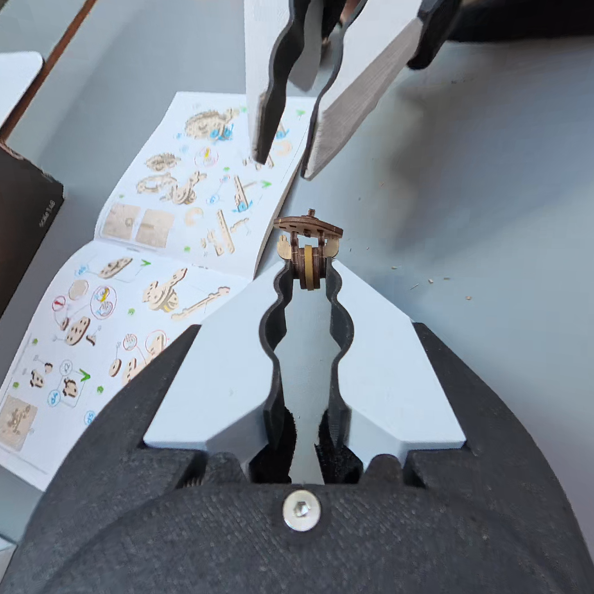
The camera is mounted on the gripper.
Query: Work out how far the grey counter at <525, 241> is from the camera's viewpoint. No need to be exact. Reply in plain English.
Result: It's roughly 167 mm from the lens.
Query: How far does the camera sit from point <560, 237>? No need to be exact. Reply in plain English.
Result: 163 mm.
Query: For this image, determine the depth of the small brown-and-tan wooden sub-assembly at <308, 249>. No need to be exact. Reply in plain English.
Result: The depth is 135 mm.
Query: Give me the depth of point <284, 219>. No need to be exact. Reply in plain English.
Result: 137 mm.
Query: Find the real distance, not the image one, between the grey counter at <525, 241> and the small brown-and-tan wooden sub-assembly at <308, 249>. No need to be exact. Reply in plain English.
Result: Around 126 mm, point to point.
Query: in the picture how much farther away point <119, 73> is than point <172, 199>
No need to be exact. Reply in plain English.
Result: About 85 mm further away.
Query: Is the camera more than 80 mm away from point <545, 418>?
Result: yes
